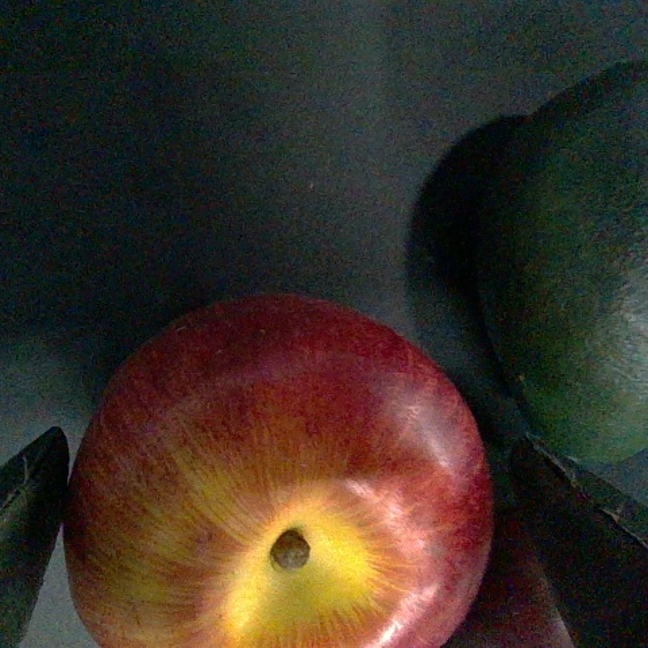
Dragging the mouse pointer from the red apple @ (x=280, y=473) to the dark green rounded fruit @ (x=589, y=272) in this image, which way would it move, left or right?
Right.
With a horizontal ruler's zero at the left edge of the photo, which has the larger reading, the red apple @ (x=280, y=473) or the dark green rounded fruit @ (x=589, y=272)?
The dark green rounded fruit.
